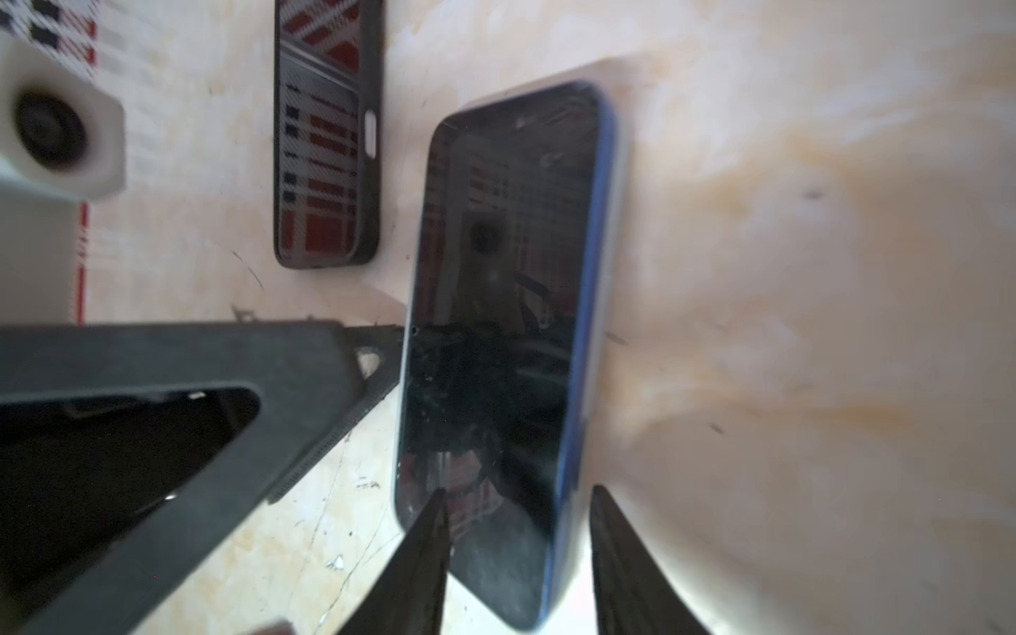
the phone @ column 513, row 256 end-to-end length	0.147 m
